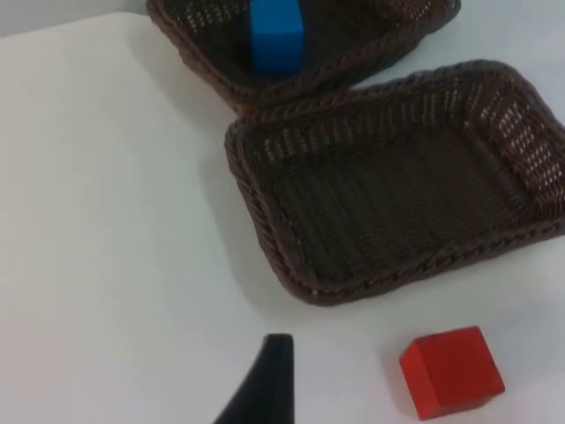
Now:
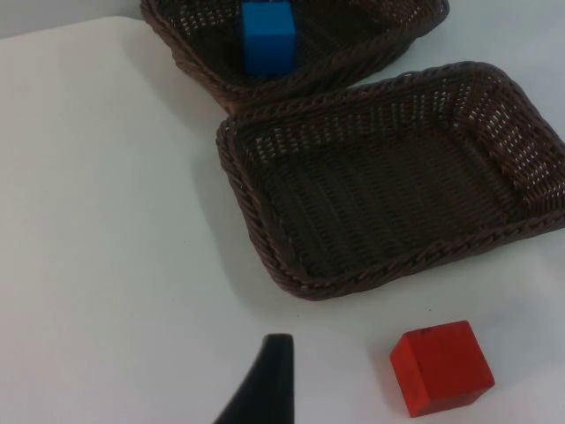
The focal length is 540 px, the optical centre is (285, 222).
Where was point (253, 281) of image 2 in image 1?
[262, 284]
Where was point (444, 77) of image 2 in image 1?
[455, 76]
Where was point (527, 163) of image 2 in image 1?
[539, 164]
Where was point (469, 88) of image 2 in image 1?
[481, 87]
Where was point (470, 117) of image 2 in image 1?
[482, 115]
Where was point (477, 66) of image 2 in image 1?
[489, 65]
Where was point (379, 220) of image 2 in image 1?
[388, 222]
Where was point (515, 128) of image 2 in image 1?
[527, 128]
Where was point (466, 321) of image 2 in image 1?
[476, 327]
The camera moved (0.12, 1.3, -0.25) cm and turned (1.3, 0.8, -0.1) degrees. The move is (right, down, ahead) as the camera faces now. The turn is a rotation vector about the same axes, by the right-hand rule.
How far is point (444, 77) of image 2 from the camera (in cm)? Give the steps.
In image 1: (455, 76)
Lens distortion: small
With the camera's turn undone = (455, 76) rotated by (-1.3, -0.8, 0.1) degrees = (446, 90)
Parallax in y = 90 - 77 = 13 px
Pixels from centre = 90 - 222 = -132 px
Depth = (focal length * move down - pixels from centre * move ahead) / parallax = (540 * 1.3 - (-132) * (-0.25)) / 13 = (702 - 33) / 13 = 669 / 13 = 51.5 cm
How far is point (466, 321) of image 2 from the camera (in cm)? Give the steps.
In image 1: (476, 327)
Lens distortion: small
With the camera's turn undone = (476, 327) rotated by (-1.3, -0.8, 0.1) degrees = (468, 340)
Parallax in y = 340 - 321 = 19 px
Pixels from centre = 340 - 222 = 118 px
Depth = (focal length * move down - pixels from centre * move ahead) / parallax = (540 * 1.3 - 118 * (-0.25)) / 19 = (702 - (-29.5)) / 19 = 731.5 / 19 = 38.5 cm
